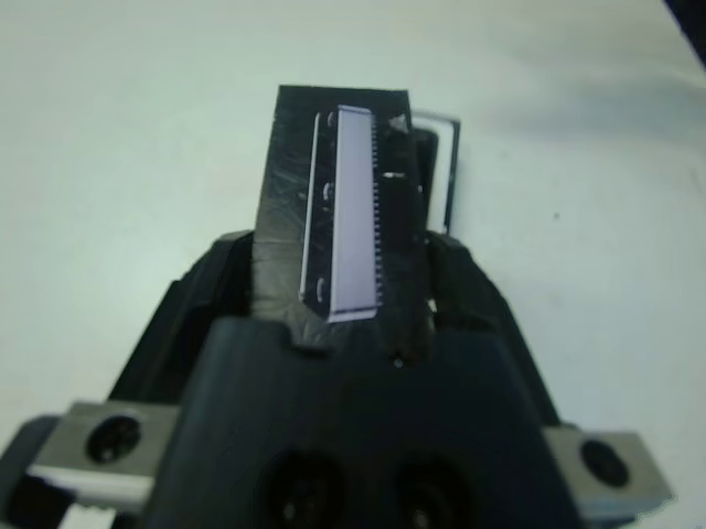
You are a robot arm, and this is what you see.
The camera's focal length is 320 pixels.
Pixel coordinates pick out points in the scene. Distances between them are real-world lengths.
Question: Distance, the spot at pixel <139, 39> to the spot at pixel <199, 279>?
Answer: 30.0 cm

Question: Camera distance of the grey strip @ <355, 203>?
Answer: 10.0 cm

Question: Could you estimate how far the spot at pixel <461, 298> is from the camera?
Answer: 7.9 cm

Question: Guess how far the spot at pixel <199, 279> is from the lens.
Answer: 8.2 cm

